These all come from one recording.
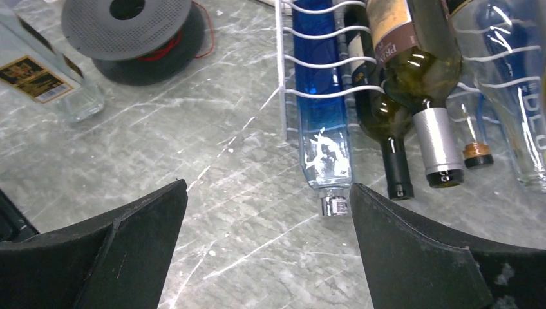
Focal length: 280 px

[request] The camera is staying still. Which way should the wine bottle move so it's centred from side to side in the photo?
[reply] left
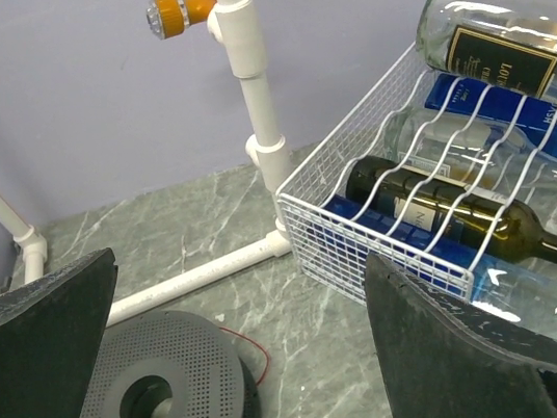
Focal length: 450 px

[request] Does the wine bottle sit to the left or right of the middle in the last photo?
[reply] right
